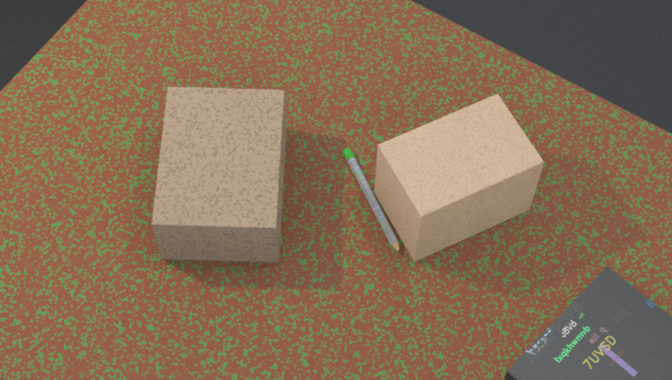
Range to the pencil near (372, 199) in cm?
Answer:
Approximately 122.3 cm.
If you stretched a string from the pencil near (372, 199) straight to the box near (456, 176), how long would it be in cm?
Answer:
Approximately 11.9 cm.
How far do you reckon point (167, 355) is from point (437, 239) in cm?
Answer:
Approximately 28.2 cm.
